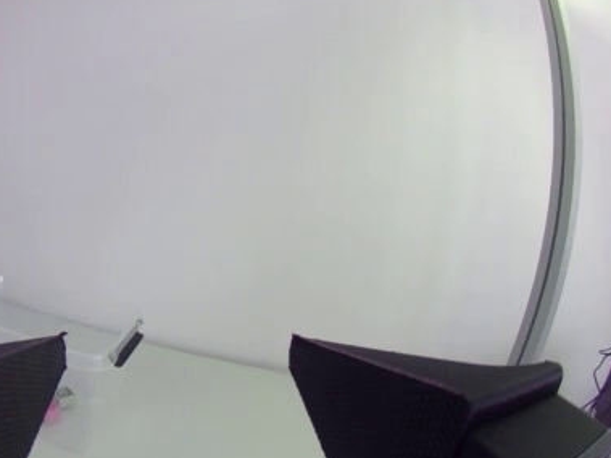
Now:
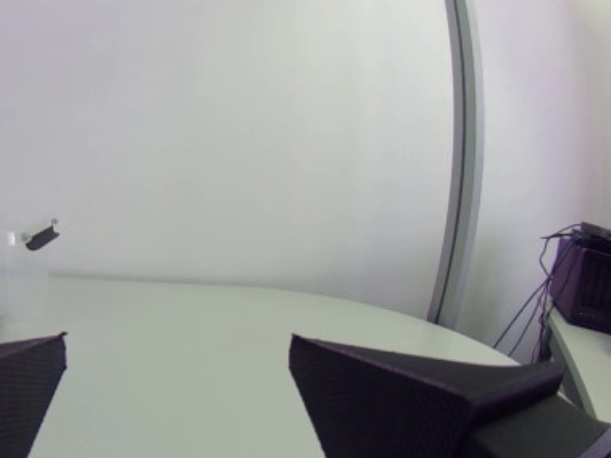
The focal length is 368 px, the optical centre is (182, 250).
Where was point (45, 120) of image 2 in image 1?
[138, 186]
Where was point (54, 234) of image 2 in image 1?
[138, 337]
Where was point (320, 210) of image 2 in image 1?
[397, 313]
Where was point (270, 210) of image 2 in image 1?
[349, 309]
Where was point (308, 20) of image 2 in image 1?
[416, 111]
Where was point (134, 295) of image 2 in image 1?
[205, 379]
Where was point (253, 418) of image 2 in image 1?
out of view
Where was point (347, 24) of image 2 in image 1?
[453, 119]
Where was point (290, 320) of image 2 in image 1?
hidden
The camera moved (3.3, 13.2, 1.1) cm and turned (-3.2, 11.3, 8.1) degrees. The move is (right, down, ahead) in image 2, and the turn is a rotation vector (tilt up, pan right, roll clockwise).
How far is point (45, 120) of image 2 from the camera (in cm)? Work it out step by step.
Match in image 1: (138, 186)
Lens distortion: too large to triangulate
Estimated depth: about 73.5 cm
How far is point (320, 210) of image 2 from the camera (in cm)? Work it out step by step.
Match in image 1: (397, 313)
Lens distortion: too large to triangulate
Estimated depth: about 79.2 cm
